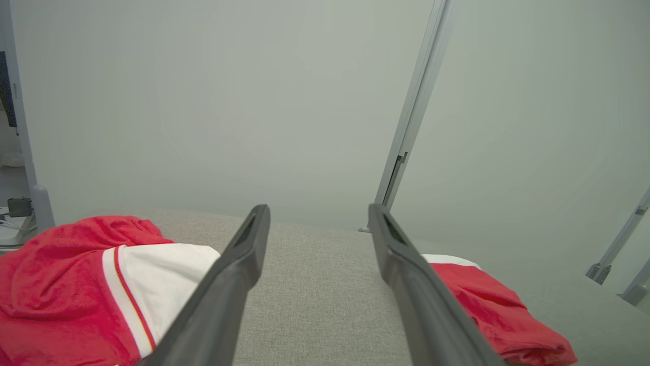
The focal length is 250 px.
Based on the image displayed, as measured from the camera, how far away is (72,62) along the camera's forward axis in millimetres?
530

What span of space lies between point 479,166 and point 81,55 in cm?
108.5

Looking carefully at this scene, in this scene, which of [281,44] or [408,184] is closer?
[281,44]

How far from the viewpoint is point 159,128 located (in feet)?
2.003

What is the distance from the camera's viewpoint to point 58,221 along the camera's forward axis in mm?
656

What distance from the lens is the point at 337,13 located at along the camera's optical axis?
582 mm

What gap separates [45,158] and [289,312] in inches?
30.07

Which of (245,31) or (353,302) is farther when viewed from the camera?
(245,31)

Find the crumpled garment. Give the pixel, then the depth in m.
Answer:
(61, 284), 0.196 m

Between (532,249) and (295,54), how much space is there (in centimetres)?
106.0

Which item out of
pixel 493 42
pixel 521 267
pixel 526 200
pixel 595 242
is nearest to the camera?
pixel 521 267

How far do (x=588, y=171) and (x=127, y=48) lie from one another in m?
1.396

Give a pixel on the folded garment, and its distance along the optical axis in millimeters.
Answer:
[487,305], 260 millimeters

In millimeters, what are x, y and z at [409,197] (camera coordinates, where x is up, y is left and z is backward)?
(-57, -268, -793)

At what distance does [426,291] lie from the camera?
65mm

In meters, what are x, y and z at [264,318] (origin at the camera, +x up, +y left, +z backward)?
(-0.141, 0.061, -0.256)

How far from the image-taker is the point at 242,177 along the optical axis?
68.7 centimetres

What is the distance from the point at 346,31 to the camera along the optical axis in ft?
1.966

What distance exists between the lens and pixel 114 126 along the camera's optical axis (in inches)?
23.30
